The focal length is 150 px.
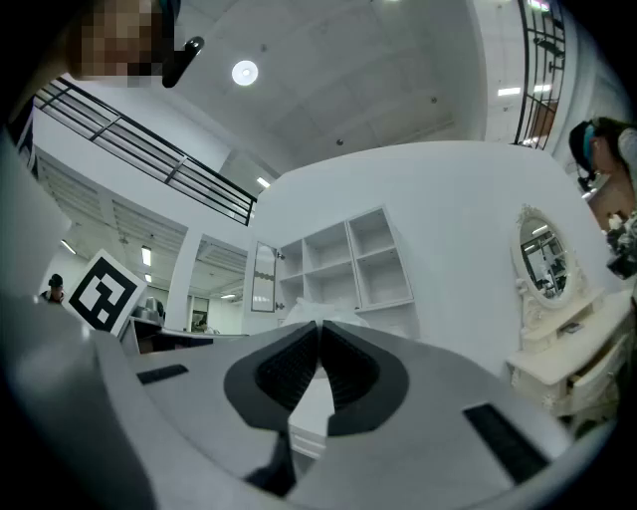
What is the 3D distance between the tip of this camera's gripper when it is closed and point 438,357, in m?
0.084

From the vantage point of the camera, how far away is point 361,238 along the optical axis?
4.149ft

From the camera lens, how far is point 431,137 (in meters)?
2.633

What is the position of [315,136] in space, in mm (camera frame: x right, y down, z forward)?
(-126, -3010, 3416)

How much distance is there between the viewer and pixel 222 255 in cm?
269.9

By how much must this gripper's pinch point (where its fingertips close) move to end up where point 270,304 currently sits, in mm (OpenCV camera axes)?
(-384, 368, 1011)

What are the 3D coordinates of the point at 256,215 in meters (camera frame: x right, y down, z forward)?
(-1.287, -0.717, 2.876)

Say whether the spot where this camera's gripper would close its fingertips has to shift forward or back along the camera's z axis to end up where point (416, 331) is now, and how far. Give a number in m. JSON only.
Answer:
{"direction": "forward", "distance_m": 0.700}

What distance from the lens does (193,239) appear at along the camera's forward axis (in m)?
1.794

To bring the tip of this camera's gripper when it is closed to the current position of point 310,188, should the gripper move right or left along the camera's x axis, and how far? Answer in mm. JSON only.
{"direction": "left", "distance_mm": 136}

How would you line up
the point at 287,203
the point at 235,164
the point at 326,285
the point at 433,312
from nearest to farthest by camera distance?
1. the point at 433,312
2. the point at 326,285
3. the point at 287,203
4. the point at 235,164

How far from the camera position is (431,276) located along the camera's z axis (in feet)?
2.853

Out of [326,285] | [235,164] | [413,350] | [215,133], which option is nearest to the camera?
[413,350]

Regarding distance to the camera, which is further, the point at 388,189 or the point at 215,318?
the point at 215,318

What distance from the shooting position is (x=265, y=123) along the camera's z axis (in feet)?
9.772

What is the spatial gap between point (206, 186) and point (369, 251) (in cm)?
306.0

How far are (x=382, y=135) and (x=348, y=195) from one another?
10.122ft

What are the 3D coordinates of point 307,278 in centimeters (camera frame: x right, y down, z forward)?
(-10.0, 21.6, 116.9)

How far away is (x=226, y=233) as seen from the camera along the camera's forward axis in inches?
91.11

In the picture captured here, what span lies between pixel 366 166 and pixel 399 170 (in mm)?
430

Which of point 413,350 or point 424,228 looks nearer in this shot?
point 413,350

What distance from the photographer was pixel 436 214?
981mm

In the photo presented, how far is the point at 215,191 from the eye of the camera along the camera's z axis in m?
2.480

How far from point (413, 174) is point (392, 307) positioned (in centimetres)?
121.8

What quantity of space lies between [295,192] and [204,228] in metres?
1.549

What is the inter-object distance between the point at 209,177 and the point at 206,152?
3.091 ft

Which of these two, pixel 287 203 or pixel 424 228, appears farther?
pixel 287 203
